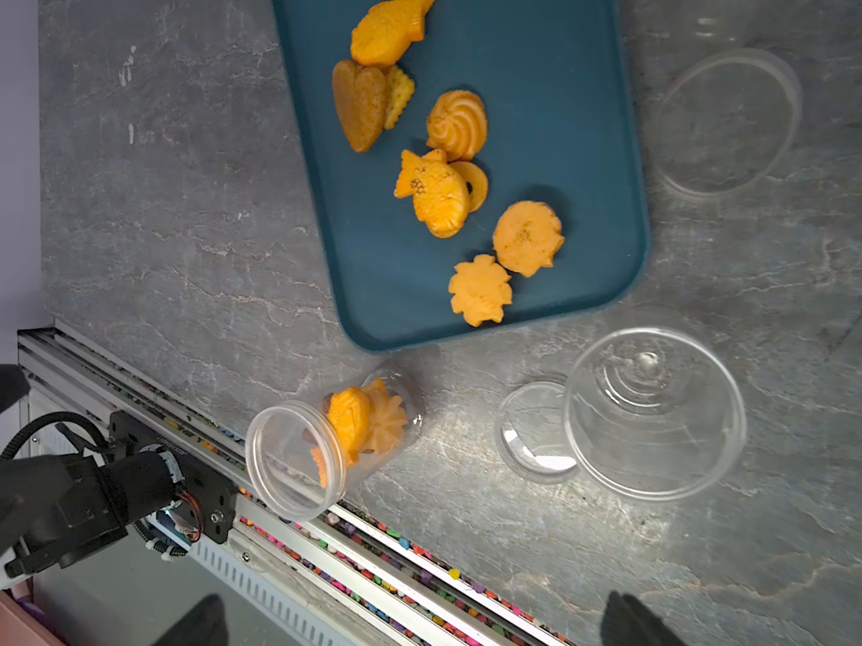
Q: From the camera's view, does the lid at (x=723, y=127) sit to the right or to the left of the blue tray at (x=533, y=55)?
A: Right
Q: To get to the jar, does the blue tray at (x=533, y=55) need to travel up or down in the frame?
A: Down
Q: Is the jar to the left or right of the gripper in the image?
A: Left
